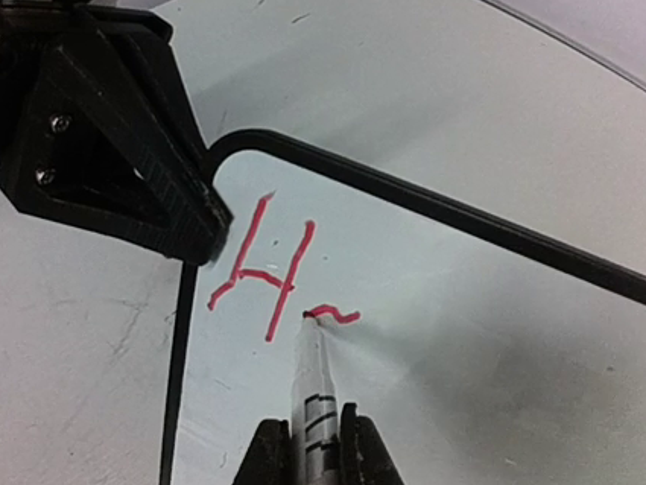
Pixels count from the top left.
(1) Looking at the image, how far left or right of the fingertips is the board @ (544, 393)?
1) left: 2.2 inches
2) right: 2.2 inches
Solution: 2) right: 2.2 inches
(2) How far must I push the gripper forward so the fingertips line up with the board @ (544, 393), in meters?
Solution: 0.019 meters
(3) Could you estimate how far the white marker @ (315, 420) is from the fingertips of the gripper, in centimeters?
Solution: 0.7 centimeters
